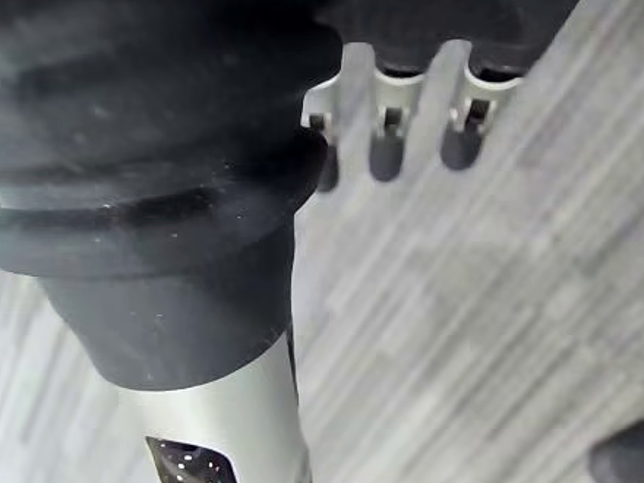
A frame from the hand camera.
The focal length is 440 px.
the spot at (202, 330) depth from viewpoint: 4.0 inches
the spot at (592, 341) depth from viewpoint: 18.7 inches
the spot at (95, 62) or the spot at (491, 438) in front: the spot at (95, 62)
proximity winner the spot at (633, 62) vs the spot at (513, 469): the spot at (633, 62)
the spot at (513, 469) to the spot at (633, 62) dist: 19.3 inches
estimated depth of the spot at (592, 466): 19.2 inches
